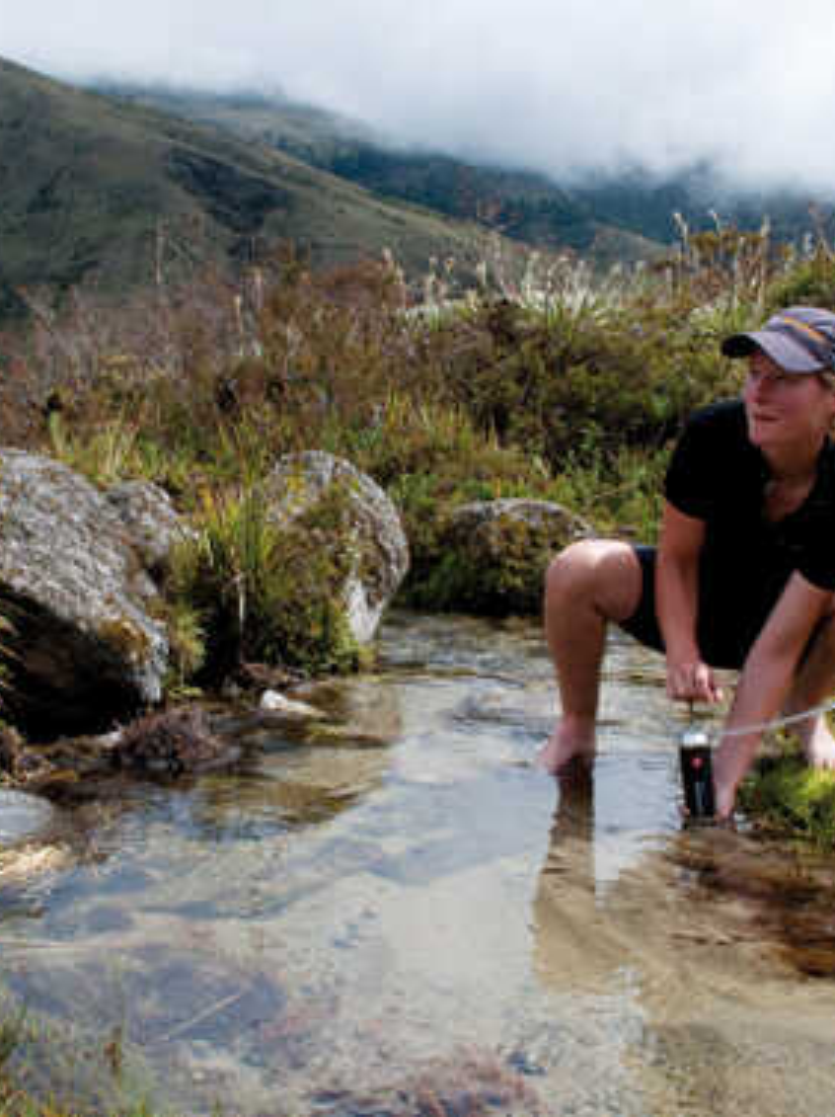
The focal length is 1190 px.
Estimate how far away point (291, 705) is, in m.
5.992
